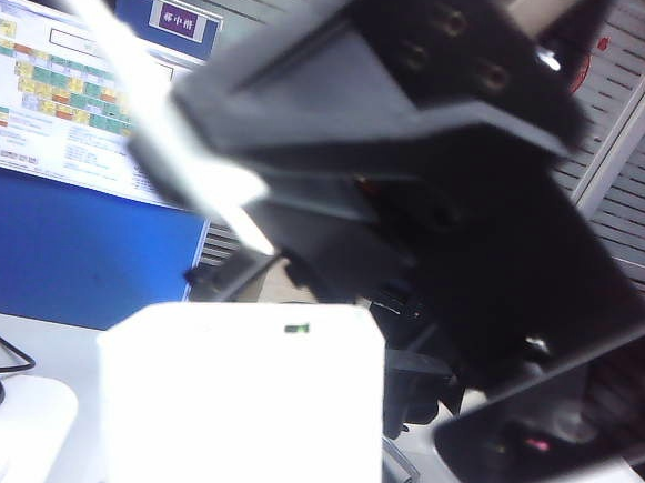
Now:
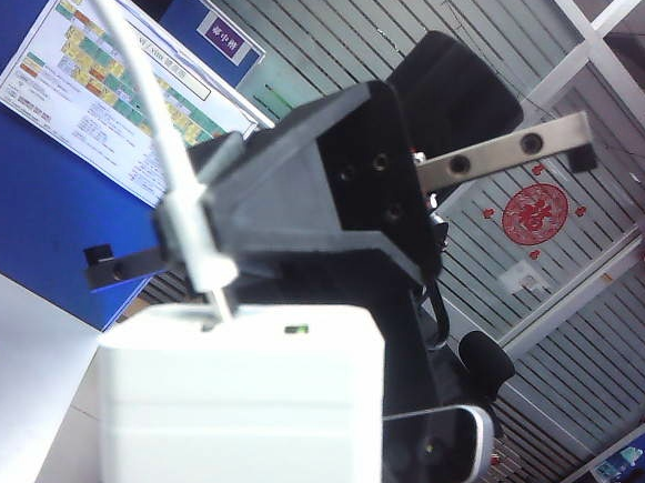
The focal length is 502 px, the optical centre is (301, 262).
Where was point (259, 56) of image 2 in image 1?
[217, 23]
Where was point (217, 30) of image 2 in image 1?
[168, 16]
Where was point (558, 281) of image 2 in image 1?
[605, 125]
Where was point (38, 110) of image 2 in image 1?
[23, 157]
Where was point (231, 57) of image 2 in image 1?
[191, 36]
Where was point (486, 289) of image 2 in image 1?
hidden
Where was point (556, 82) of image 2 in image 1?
out of view
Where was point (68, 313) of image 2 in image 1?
hidden
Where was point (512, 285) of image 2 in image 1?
hidden
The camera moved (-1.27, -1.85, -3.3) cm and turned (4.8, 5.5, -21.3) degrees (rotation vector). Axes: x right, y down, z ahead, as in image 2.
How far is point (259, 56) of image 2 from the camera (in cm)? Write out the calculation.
In image 1: (217, 23)
Lens distortion: small
Without the rotation = (217, 23) rotated by (-4.8, -5.5, 21.3) degrees = (255, 47)
Disparity in y = 47 - 56 = -9 px, too small to triangulate
Estimated depth ≈ 225.1 cm
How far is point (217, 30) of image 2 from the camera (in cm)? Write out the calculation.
In image 1: (168, 16)
Lens distortion: small
Without the rotation = (168, 16) rotated by (-4.8, -5.5, 21.3) degrees = (213, 22)
Disparity in y = 22 - 30 = -8 px, too small to triangulate
Estimated depth ≈ 219.6 cm
